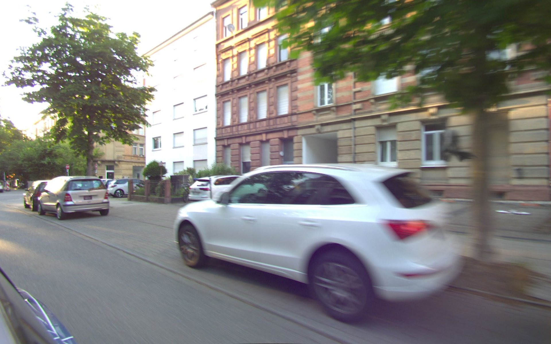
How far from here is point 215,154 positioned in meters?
23.7

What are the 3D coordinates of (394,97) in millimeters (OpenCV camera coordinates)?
(2412, -1411, 5621)

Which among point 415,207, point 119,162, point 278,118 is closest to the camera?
point 415,207

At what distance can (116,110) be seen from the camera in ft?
50.6

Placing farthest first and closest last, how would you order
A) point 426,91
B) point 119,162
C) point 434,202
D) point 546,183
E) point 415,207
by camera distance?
point 119,162 → point 546,183 → point 426,91 → point 434,202 → point 415,207

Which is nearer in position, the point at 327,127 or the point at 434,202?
the point at 434,202

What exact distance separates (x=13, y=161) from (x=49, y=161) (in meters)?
9.97

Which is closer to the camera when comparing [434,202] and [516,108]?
[434,202]

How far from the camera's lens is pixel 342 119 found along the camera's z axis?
15.9 m

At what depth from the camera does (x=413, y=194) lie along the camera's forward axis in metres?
2.91

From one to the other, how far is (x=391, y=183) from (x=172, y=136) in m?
28.0

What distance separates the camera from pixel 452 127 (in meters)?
15.2

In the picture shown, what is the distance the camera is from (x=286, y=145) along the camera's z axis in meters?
19.7

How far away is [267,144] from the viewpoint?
20305 millimetres

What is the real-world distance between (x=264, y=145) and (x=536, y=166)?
47.1 ft

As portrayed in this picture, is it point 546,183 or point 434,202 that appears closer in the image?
point 434,202

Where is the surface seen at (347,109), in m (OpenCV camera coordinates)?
(4.26, -3.35, 16.00)

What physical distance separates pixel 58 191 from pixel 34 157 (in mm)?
33338

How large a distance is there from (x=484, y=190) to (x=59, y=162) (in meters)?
45.4

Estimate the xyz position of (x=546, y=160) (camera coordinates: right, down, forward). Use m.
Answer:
(10.15, -0.36, 10.57)

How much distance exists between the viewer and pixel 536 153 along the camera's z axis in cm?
1075

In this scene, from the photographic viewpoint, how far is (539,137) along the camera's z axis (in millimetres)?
10674

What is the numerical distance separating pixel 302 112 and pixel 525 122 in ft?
34.7
